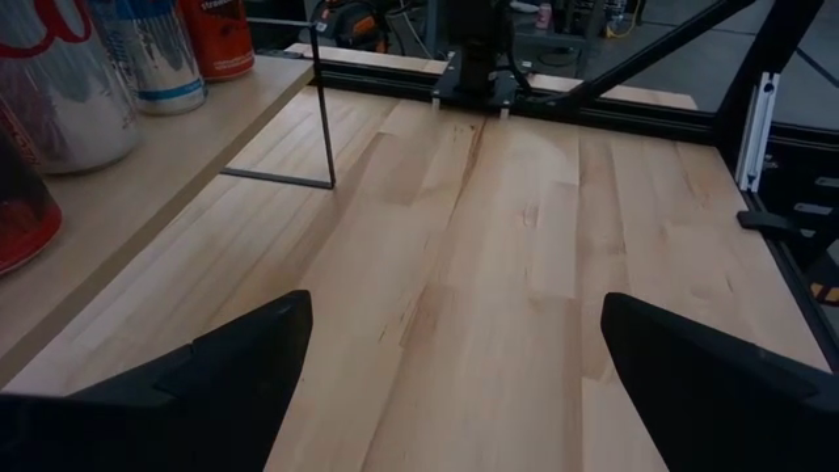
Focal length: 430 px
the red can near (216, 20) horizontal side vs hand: Left.
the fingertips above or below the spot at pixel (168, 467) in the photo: Above.
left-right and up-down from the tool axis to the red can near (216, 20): Left by 0.168 m; up by 0.103 m.
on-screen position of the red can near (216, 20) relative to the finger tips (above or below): Above.
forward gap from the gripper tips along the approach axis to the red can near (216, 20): 0.262 m.
